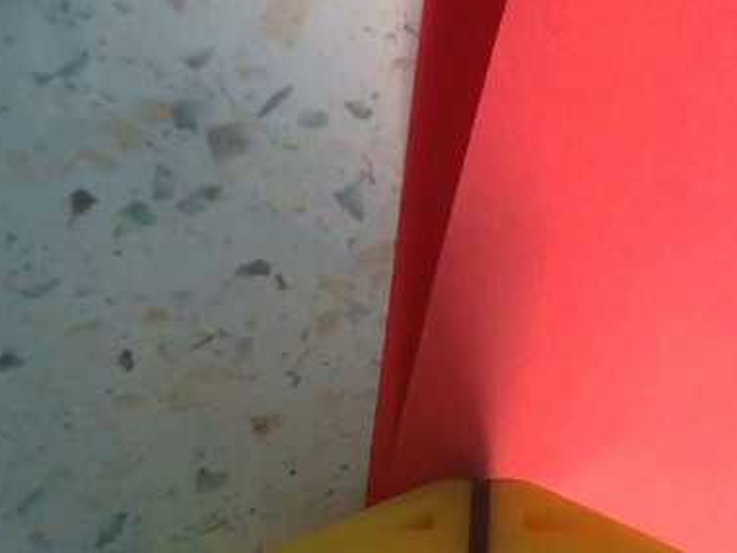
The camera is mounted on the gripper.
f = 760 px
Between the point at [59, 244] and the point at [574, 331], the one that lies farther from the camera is the point at [574, 331].
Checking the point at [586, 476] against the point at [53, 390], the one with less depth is the point at [53, 390].
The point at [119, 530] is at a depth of 7.3 cm.
